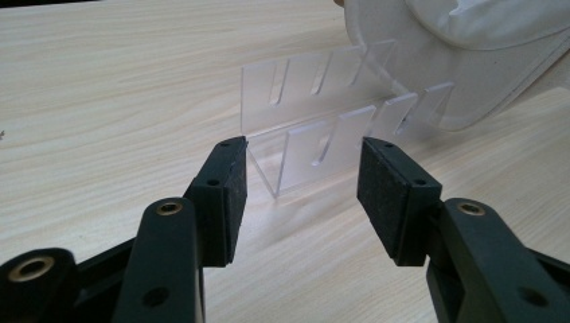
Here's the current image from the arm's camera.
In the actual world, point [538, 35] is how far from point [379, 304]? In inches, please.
Approx. 6.8 inches.
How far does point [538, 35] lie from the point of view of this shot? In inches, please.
Approx. 6.1 inches.
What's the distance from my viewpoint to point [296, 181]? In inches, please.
Approx. 8.1 inches.
